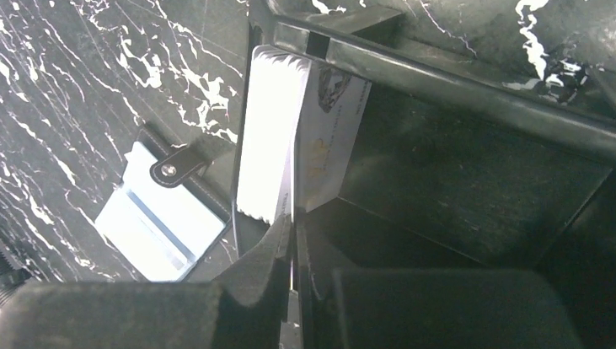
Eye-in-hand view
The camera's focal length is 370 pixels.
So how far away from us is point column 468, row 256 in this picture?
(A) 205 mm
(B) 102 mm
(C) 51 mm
(A) 205 mm
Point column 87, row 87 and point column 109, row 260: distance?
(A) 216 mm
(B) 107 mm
(A) 216 mm
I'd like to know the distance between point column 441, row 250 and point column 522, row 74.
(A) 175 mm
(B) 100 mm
(B) 100 mm
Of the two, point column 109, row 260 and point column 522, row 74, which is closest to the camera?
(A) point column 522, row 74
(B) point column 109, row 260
(A) point column 522, row 74
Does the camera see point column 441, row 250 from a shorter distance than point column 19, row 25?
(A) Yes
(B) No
(A) Yes
